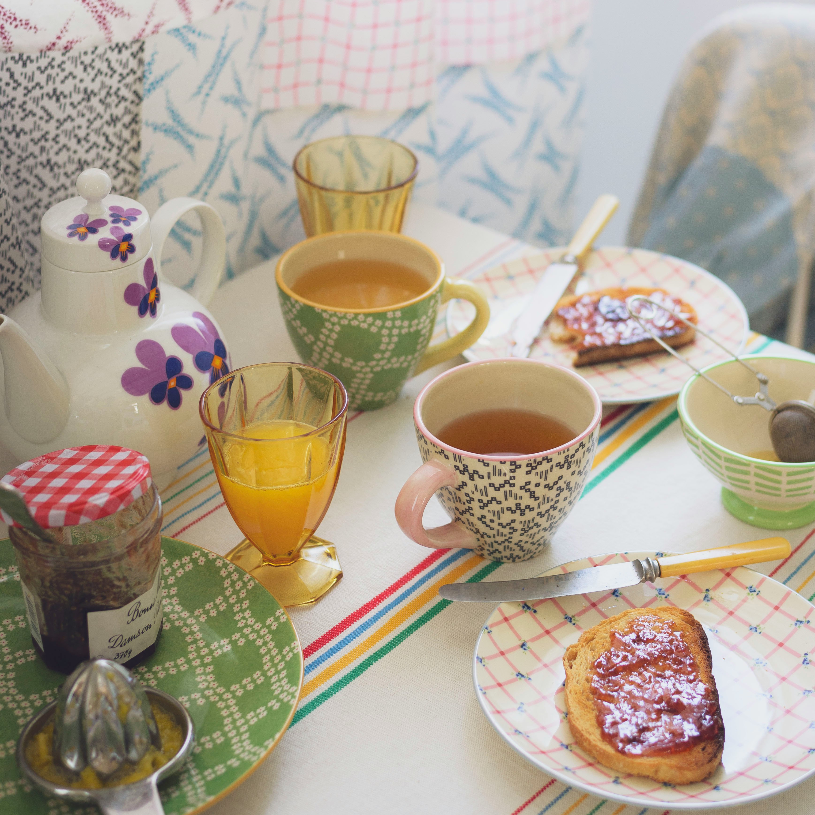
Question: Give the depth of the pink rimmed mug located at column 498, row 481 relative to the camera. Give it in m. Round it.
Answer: Approx. 0.91 m

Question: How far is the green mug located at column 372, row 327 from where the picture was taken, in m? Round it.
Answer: Approx. 1.04 m

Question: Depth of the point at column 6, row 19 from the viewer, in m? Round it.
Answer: Approx. 0.99 m

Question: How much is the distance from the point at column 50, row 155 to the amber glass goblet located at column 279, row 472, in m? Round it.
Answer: Approx. 0.26 m

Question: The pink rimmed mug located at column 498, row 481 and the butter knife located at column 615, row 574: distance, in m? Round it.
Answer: Approx. 0.08 m

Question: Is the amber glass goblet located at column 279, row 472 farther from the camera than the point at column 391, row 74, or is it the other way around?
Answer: The point at column 391, row 74

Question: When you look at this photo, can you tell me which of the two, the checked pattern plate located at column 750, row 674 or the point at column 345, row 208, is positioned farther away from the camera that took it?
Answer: The point at column 345, row 208

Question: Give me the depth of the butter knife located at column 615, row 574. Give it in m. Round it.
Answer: Approx. 0.93 m

